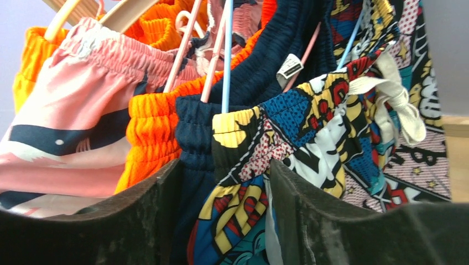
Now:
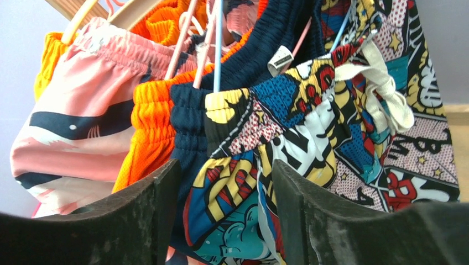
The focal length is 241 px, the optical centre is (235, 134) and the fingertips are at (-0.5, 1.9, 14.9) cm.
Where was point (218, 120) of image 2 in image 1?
[228, 144]
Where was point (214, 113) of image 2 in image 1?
[223, 136]
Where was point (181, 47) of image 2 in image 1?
[182, 54]
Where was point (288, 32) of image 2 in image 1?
[297, 39]
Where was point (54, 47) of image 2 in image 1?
[36, 44]
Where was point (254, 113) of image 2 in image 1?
[265, 134]
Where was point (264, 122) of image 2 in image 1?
[274, 143]
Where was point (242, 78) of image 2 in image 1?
[251, 89]
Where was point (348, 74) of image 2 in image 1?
[364, 89]
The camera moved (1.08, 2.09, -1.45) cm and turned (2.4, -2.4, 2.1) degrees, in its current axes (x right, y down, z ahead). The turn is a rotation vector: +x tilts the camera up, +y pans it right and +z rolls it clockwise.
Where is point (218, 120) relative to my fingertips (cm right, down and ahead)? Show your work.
Same point in image 1: (228, 144)
Lens distortion: small
With the camera's turn undone = (228, 144) rotated by (-2.4, 2.4, -2.1) degrees = (239, 154)
Parallax in y = 154 - 120 = 34 px
Pixels from centre = 154 - 134 = 20 px
Depth = (focal length × move down - pixels from centre × move ahead) / parallax = (241 × 2.09 - 20 × (-1.45)) / 34 = (503.69 - (-29)) / 34 = 532.69 / 34 = 15.7 cm
Right of the camera = (x - centre x) × depth / focal length = (218 - 235) × 15.7 / 241 = -1.1 cm
Down from the camera = (y - centre y) × depth / focal length = (120 - 134) × 15.7 / 241 = -0.9 cm
From the fingertips = (right, down, depth) - fingertips = (-1.1, -0.9, 15.7) - (-0.5, 1.9, 14.9) = (-0.6, -2.8, 0.8) cm
Would the fingertips close on that exact spot? no
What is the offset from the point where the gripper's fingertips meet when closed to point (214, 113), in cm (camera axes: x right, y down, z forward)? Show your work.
Same point in image 1: (223, 136)
Lens distortion: small
With the camera's turn undone = (223, 136) rotated by (-2.4, 2.4, -2.1) degrees = (233, 146)
Parallax in y = 146 - 113 = 33 px
Pixels from centre = 146 - 134 = 12 px
Depth = (focal length × move down - pixels from centre × move ahead) / parallax = (241 × 2.09 - 12 × (-1.45)) / 33 = (503.69 - (-17.4)) / 33 = 521.09 / 33 = 15.8 cm
Right of the camera = (x - centre x) × depth / focal length = (214 - 235) × 15.8 / 241 = -1.4 cm
Down from the camera = (y - centre y) × depth / focal length = (113 - 134) × 15.8 / 241 = -1.4 cm
From the fingertips = (right, down, depth) - fingertips = (-1.4, -1.4, 15.8) - (-0.5, 1.9, 14.9) = (-0.9, -3.3, 0.9) cm
Would the fingertips close on that exact spot? no
